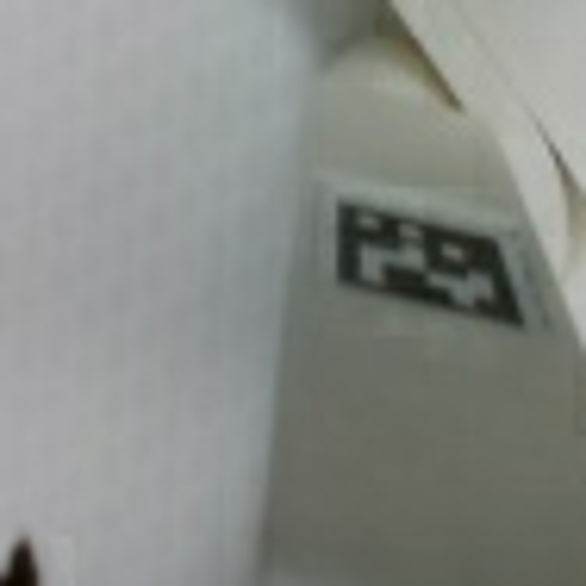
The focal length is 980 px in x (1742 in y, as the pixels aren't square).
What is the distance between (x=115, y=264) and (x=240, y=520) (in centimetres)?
3.8

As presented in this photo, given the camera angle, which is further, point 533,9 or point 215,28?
point 215,28

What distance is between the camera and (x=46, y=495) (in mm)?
204

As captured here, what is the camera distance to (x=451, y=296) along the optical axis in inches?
4.21

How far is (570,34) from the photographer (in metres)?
0.158

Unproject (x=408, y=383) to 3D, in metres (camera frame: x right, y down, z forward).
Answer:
(0.011, 0.005, 0.091)

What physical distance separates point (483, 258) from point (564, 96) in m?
0.051

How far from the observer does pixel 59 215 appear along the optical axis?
7.66 inches

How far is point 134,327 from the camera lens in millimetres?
198

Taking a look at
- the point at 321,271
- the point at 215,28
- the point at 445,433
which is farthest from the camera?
the point at 215,28

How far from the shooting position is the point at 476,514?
0.076 meters

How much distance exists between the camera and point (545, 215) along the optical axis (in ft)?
0.537

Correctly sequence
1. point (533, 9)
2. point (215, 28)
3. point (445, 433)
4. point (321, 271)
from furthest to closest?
point (215, 28)
point (533, 9)
point (321, 271)
point (445, 433)

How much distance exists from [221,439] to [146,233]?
0.091 feet

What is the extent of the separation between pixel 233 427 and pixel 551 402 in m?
0.114

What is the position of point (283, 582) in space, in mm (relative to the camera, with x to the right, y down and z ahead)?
(-1, 11, 67)

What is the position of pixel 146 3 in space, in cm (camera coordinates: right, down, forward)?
(-2.8, -3.1, 18.7)

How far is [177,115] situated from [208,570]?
5.3 centimetres

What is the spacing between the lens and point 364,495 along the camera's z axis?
0.077 m

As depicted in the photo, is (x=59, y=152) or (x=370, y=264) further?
(x=59, y=152)

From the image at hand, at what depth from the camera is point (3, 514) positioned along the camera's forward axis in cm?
20.6

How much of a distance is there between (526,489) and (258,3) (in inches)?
4.54

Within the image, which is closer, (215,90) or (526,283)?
(526,283)
